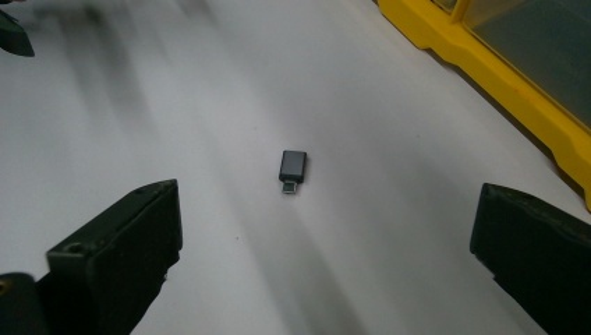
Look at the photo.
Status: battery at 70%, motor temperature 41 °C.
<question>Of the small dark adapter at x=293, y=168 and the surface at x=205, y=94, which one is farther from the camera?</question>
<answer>Probably the surface at x=205, y=94.</answer>
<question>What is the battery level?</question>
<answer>70%</answer>
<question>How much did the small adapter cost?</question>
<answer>Can't tell from the photo.</answer>
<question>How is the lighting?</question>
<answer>The lighting is rather dim, with soft shadows on the pale surface.</answer>
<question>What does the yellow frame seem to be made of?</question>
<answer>It seems to be made of plastic.</answer>
